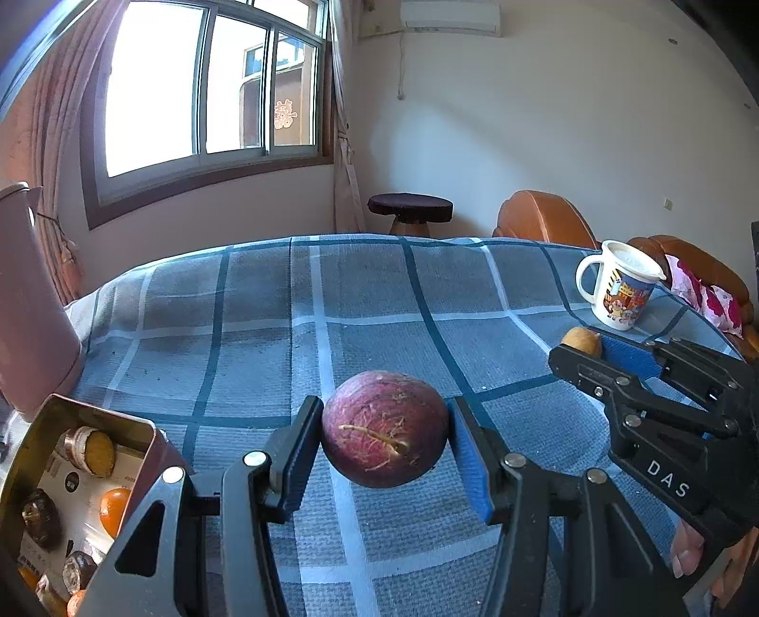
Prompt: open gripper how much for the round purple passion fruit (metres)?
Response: roughly 0.045 meters

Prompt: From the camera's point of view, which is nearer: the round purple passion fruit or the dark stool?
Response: the round purple passion fruit

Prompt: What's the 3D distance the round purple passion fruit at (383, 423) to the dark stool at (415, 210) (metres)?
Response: roughly 1.968 meters

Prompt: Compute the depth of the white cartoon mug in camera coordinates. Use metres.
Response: roughly 0.253 meters

